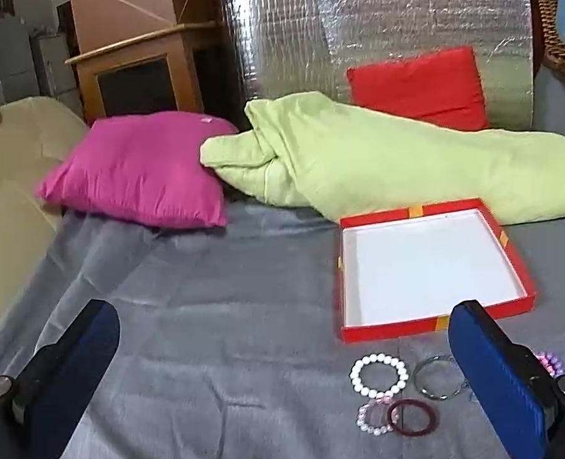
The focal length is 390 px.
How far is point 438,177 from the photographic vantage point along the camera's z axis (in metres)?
0.61

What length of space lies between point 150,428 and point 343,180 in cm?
47.1

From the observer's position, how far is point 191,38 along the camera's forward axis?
3.334 feet

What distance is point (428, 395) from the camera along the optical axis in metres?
0.36

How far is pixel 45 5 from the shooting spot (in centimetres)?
369.6

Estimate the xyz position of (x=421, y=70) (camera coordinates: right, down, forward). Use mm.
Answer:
(406, -454, 1011)

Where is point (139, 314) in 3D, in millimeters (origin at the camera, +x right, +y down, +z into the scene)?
(-219, 134, 563)

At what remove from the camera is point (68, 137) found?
0.96m

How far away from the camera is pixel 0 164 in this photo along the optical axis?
72.3 cm

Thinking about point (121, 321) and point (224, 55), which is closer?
point (121, 321)

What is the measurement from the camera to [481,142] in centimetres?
62.3

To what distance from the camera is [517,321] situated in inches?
16.25

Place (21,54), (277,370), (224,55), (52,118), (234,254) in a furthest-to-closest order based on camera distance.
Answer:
1. (21,54)
2. (224,55)
3. (52,118)
4. (234,254)
5. (277,370)

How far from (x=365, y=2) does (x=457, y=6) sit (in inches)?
11.12

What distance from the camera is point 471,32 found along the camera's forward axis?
0.96m

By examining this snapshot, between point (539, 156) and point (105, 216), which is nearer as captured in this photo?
point (539, 156)

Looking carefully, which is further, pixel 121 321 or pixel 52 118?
pixel 52 118

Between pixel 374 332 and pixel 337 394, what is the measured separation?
0.308 feet

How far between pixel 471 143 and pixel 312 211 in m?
0.32

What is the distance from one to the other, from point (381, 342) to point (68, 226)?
63.3 cm

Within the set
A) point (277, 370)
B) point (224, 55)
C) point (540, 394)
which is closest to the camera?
point (540, 394)

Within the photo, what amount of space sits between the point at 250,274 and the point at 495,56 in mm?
976

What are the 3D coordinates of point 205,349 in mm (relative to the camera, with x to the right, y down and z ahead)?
(-99, 157, 481)
